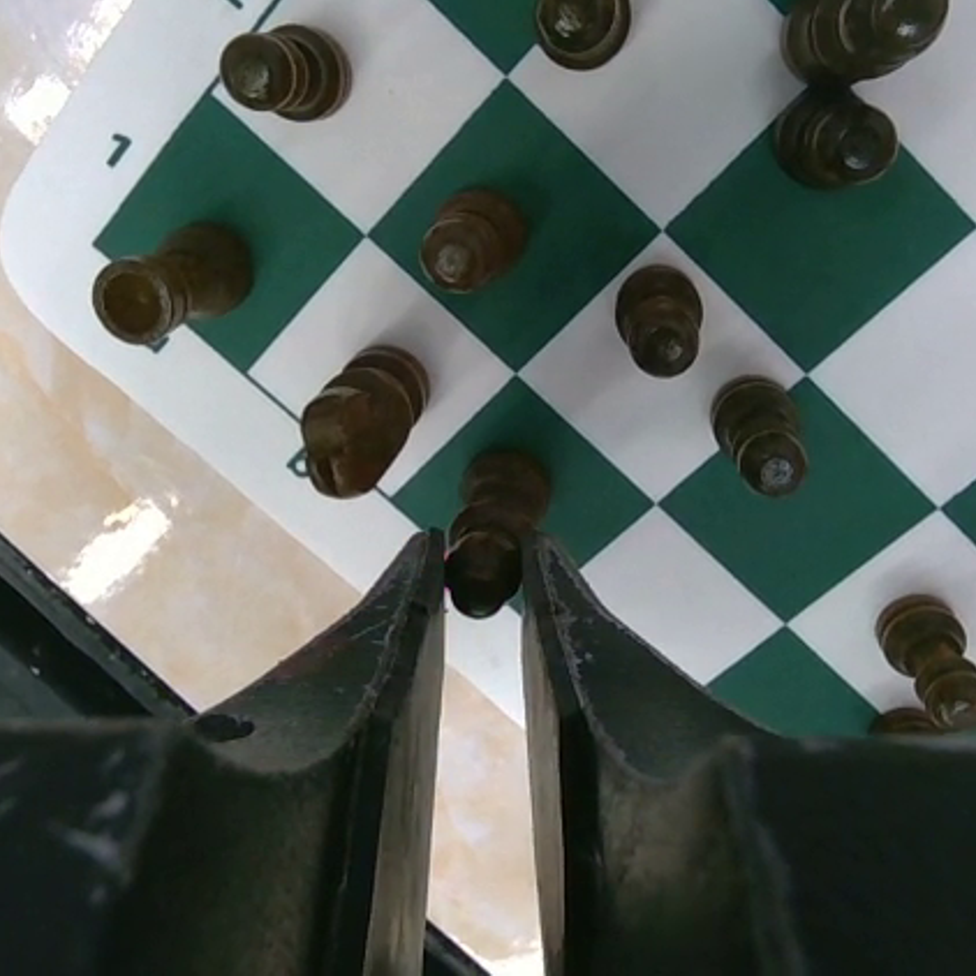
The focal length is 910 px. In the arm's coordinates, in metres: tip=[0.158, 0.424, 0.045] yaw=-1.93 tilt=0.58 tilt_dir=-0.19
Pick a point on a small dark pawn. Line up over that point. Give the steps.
Small dark pawn: at (505, 484)
Going straight down, the gripper lands at: (486, 551)
Offset right in the picture ~ 0.001 m
Offset up in the picture ~ 0.005 m
Picture right, in the arm's axes = (cos(yaw), sin(yaw)) = (cos(-1.93), sin(-1.93)) = (-0.352, -0.936)
Picture up, in the arm's axes = (-sin(yaw), cos(yaw)) = (0.936, -0.352)
Move = offset right * picture right + offset up * picture up = 0.001 * (-0.352, -0.936) + 0.005 * (0.936, -0.352) = (0.004, -0.003) m
Target = tip + move = (0.158, 0.424) + (0.004, -0.003) = (0.162, 0.421) m
Distance to move = sqrt(0.004**2 + (-0.003)**2) = 0.005 m
Already lined up (within 0.02 m)? 0.005 < 0.02, so yes
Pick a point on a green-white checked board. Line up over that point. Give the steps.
Green-white checked board: at (974, 318)
Going straight down, the gripper lands at: (486, 551)
Offset right in the picture ~ 0.082 m
Offset up in the picture ~ 0.036 m
Picture right, in the arm's axes = (cos(yaw), sin(yaw)) = (cos(-1.93), sin(-1.93)) = (-0.352, -0.936)
Picture up, in the arm's axes = (-sin(yaw), cos(yaw)) = (0.936, -0.352)
Move = offset right * picture right + offset up * picture up = 0.082 * (-0.352, -0.936) + 0.036 * (0.936, -0.352) = (0.005, -0.089) m
Target = tip + move = (0.158, 0.424) + (0.005, -0.089) = (0.163, 0.335) m
Distance to move = sqrt(0.005**2 + (-0.089)**2) = 0.089 m
Already lined up (within 0.02 m)? 0.089 >= 0.02, so no
